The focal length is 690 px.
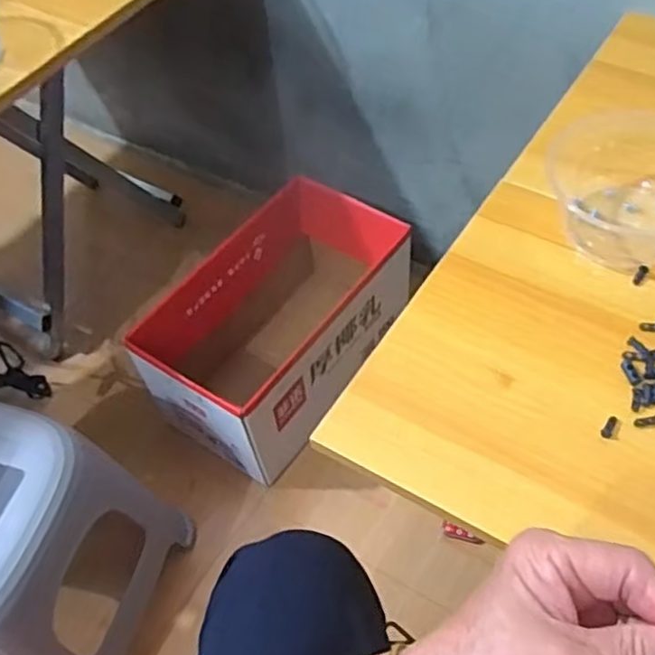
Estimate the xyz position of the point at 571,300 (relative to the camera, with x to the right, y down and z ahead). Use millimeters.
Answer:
(183, -16, 504)

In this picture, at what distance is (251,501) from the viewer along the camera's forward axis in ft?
3.05

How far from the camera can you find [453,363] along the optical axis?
18.92 inches

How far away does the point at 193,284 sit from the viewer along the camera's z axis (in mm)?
950

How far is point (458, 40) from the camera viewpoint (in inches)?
34.03

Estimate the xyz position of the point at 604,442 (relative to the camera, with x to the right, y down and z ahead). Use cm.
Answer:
(18.2, 7.7, 42.8)

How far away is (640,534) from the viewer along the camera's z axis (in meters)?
0.39

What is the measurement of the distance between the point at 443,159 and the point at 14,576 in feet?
2.38

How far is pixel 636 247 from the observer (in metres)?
0.52

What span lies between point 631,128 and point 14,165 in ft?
4.16

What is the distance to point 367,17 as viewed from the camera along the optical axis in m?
0.92

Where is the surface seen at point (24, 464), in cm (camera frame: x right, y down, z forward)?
(-28.7, 13.9, 67.3)

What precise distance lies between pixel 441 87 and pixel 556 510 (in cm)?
65.9

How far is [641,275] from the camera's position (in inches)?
19.86

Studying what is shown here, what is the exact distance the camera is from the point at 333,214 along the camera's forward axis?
3.366 ft

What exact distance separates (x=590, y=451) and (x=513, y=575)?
0.671 ft
